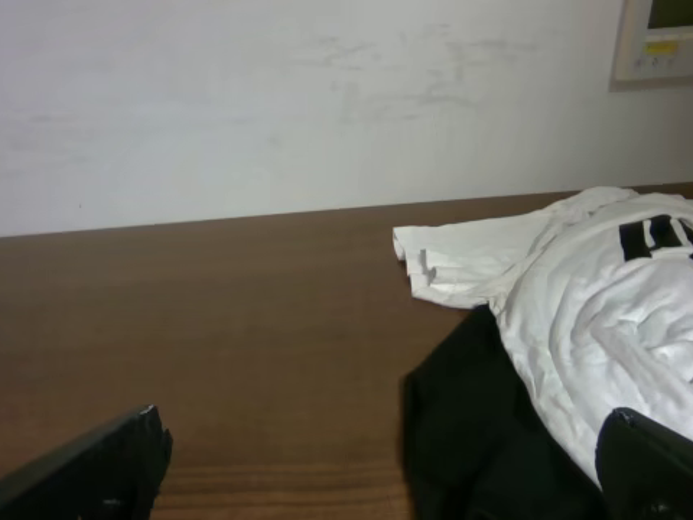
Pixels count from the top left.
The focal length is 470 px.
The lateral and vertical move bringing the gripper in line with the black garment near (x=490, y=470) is 6 centimeters right and 14 centimeters down.
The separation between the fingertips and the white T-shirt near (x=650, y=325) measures 30 centimeters.
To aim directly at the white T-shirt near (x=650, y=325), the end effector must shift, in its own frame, down.
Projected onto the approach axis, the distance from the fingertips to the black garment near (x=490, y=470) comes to 11 centimeters.
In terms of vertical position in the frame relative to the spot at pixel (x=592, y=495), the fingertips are further up.
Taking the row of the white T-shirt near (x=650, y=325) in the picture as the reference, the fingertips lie below it.
